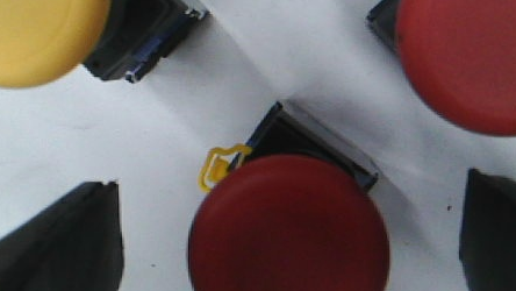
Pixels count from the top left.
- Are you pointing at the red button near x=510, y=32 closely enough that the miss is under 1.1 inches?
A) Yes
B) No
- B
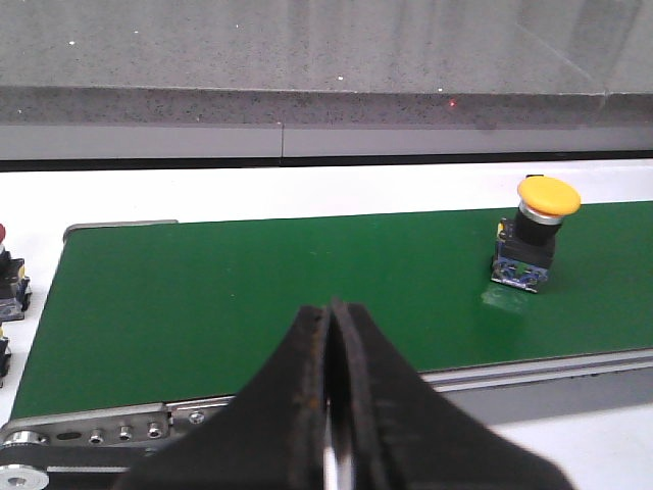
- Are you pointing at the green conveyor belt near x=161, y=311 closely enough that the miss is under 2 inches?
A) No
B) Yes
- A
